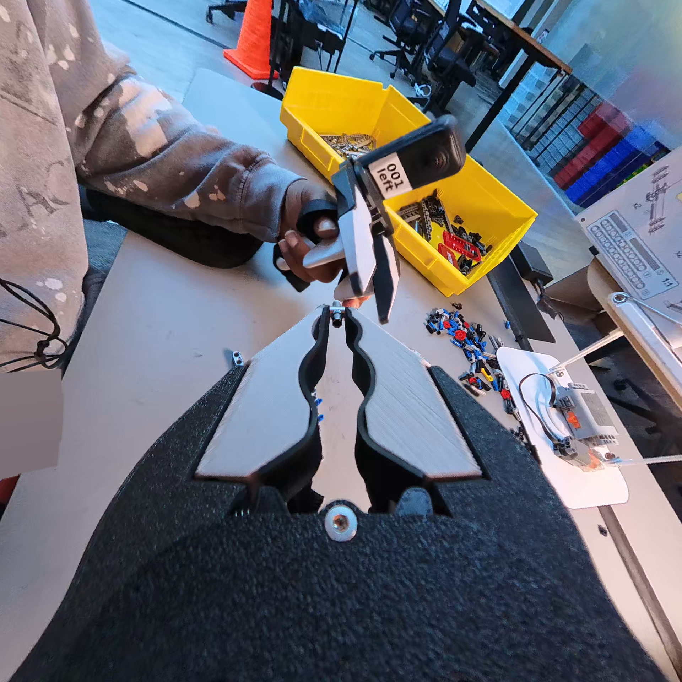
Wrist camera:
In this image, the depth of the point at <563, 87> is roughly 430.4 cm.
Between the point at <435, 299> and the orange cone at <254, 40>, the one that lies farther from the camera is the orange cone at <254, 40>.
In this image, the depth of the point at <325, 45> is roughly 205.9 cm.
Along the camera's viewing axis, the white tray at <590, 487> is 37.8 cm out.
Looking through the camera, the bench at <166, 332> is about 27.0 cm away.
A straight line from the bench at <166, 332> to the white tray at <590, 487> would be 54.5 cm long.
